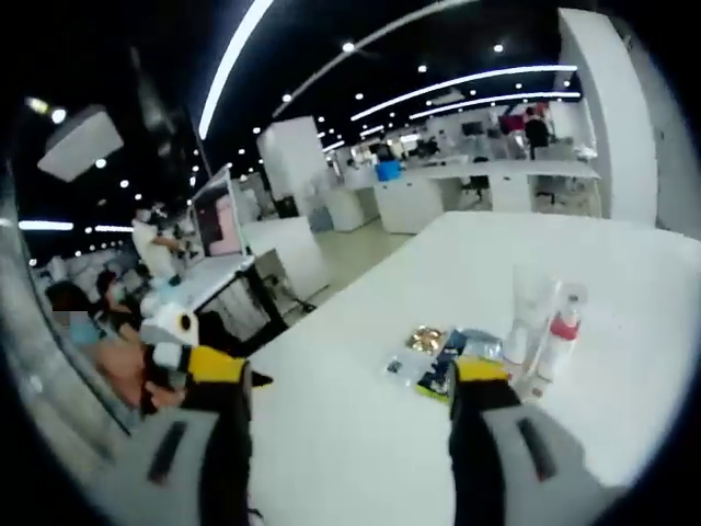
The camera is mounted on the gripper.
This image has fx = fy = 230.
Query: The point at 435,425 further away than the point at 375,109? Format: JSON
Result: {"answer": false}
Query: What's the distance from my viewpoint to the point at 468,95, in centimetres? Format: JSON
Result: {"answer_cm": 401}
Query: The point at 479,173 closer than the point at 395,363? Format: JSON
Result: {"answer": false}
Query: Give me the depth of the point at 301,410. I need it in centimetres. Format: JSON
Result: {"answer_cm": 32}
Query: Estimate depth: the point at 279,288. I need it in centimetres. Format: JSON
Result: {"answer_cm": 219}
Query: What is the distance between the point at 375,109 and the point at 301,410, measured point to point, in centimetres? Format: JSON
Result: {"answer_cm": 606}
